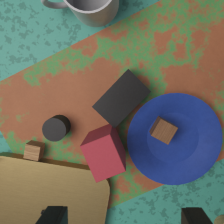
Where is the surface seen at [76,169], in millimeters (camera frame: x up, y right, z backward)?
(-110, -68, -453)

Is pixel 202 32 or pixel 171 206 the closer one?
pixel 202 32

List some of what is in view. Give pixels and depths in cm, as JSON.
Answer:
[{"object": "tray", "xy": [37, 190], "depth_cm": 46.3}, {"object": "box", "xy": [104, 152], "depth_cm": 35.0}, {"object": "block", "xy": [121, 98], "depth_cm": 39.0}, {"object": "plate", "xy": [186, 144], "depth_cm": 43.4}, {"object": "cylinder", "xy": [56, 127], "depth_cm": 40.8}]

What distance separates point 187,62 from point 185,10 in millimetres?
87

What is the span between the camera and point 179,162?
43.9cm

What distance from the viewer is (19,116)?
446mm

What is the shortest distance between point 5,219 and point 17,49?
331 mm

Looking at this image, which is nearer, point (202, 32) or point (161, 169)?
point (202, 32)

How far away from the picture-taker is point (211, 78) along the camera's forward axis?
1.371 ft

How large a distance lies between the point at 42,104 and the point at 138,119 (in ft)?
0.587

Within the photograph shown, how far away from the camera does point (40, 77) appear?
43.3cm

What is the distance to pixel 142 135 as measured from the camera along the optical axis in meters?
0.432

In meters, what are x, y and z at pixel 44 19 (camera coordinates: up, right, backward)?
(0.163, -0.117, -0.420)

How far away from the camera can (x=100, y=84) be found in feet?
1.410

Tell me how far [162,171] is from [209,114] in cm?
13.2

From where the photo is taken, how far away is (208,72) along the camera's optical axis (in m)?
0.417

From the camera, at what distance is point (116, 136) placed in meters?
0.402
